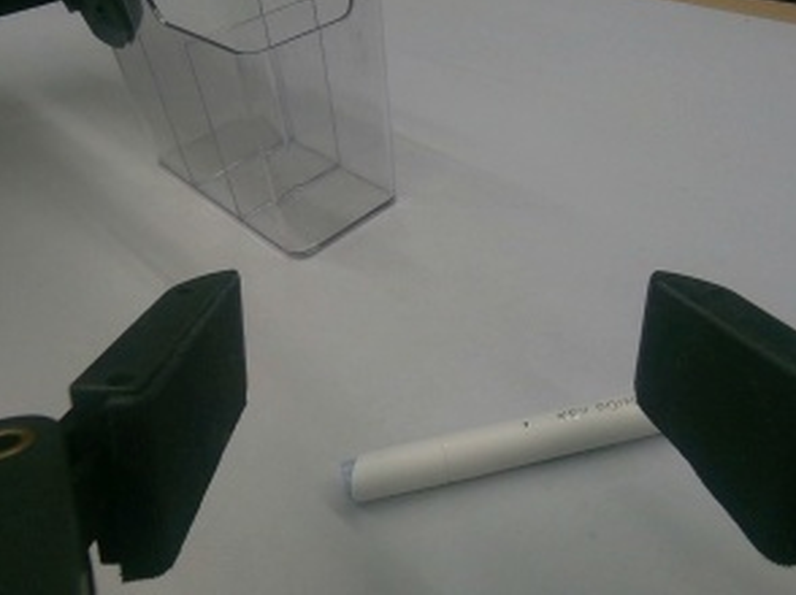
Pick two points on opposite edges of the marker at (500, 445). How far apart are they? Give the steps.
Actual span: about 1.1 cm
Edges: (496, 425), (505, 468)
Span in the image = sqrt((505 - 496)^2 + (468 - 425)^2) = 44 px
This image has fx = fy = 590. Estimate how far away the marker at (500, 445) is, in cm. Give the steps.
Depth = focal length * actual span / span in the image = 590 * 1.1 / 44 = 14.8 cm
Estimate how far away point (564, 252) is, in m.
0.232
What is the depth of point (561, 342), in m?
0.198
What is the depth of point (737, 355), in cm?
7.7
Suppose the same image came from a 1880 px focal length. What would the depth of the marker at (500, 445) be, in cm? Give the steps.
Depth = focal length * actual span / span in the image = 1880 * 1.1 / 44 = 47.0 cm
